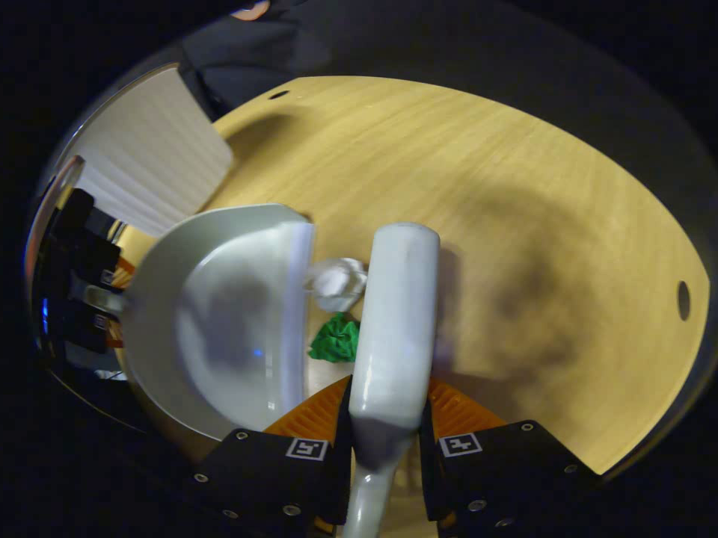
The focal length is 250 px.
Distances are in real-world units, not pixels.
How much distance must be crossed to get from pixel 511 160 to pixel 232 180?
1.094 feet

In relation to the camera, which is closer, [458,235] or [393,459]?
[393,459]

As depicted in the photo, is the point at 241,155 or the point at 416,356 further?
the point at 241,155

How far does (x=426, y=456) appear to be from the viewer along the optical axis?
68mm

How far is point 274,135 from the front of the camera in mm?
318

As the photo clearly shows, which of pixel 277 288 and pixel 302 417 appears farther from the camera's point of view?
pixel 277 288

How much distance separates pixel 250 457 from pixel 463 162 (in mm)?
267

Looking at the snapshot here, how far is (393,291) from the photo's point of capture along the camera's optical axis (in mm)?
112

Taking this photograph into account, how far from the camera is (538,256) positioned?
0.467 ft

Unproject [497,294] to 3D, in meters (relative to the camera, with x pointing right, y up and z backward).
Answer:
(0.090, -0.017, -0.142)

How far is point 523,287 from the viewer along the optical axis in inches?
5.44

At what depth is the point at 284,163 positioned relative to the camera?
270 millimetres

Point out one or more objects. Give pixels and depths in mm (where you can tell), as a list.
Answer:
- table [532,209]
- broom [394,313]: 109 mm

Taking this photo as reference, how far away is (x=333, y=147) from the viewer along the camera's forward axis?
0.25m

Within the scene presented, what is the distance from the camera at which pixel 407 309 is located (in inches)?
4.30

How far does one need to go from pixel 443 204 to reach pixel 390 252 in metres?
0.09

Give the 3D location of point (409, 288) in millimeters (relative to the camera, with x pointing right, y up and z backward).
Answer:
(23, -10, -111)
